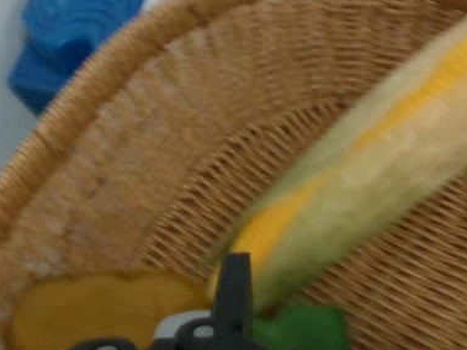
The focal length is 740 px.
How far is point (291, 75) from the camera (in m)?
0.405
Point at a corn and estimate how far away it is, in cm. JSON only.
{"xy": [414, 150], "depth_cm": 31.3}
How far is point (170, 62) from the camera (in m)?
0.380
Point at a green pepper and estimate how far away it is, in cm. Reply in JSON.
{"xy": [303, 332], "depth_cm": 29.4}
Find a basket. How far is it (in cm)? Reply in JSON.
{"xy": [205, 4], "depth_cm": 36.9}
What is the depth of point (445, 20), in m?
0.369
